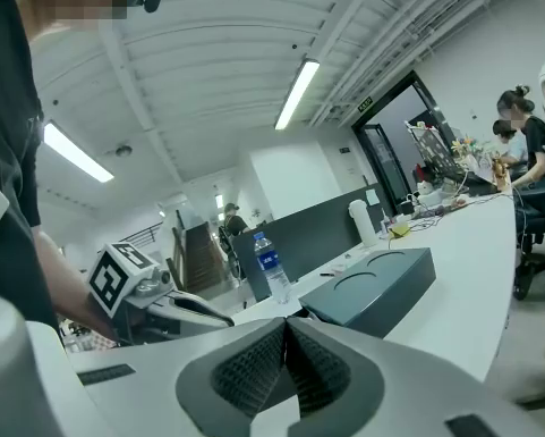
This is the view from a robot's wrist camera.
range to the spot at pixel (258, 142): 2.8m.
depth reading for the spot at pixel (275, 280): 0.5m.
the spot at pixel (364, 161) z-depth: 3.4m.
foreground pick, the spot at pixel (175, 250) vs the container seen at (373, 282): The container seen at (373, 282).
